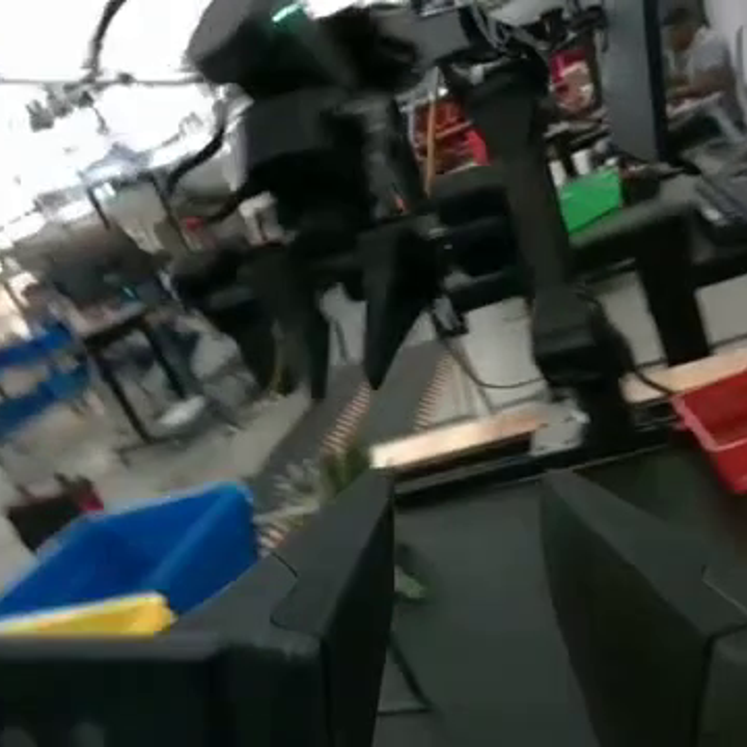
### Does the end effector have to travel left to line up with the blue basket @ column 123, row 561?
yes

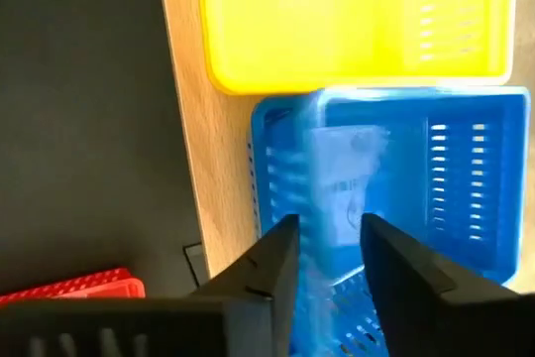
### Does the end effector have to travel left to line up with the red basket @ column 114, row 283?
yes

